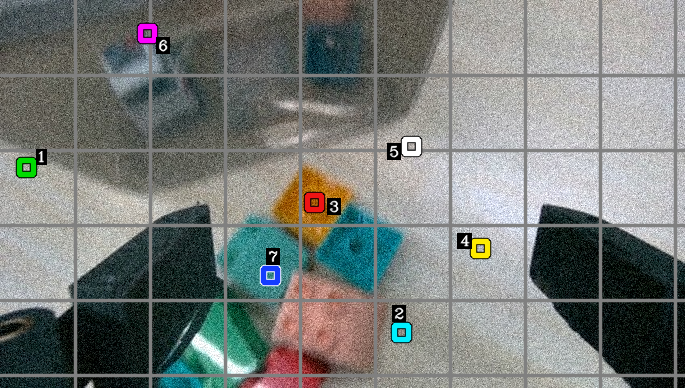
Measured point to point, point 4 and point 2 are 6.1 cm apart.
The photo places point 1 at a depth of 22.6 cm.
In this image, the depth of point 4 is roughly 18.5 cm.
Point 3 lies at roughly 18.3 cm from the camera.
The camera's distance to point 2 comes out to 17.3 cm.
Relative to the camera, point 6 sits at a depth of 10.0 cm.
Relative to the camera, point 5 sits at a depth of 21.1 cm.
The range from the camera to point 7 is 16.7 cm.
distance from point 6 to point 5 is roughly 14.9 cm
